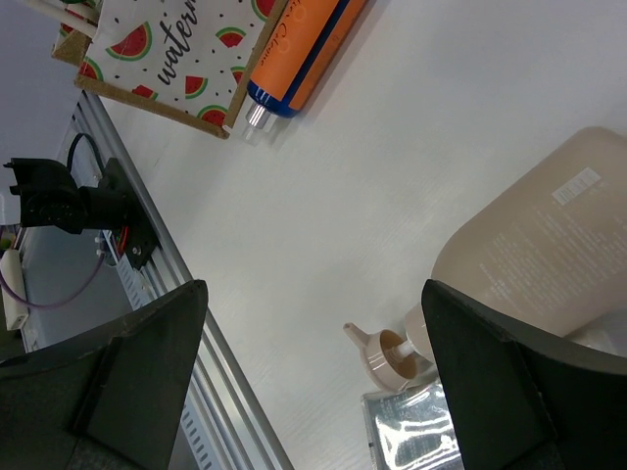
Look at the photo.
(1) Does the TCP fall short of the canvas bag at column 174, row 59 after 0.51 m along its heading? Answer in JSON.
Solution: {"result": false}
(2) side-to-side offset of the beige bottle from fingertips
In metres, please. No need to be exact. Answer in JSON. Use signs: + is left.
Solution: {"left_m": -0.12}
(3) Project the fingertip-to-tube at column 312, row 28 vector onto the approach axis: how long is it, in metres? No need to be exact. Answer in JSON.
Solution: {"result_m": 0.27}
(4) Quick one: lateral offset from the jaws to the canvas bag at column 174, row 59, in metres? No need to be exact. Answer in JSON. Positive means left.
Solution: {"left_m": 0.15}
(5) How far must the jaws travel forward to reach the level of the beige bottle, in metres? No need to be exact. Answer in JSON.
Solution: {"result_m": 0.04}
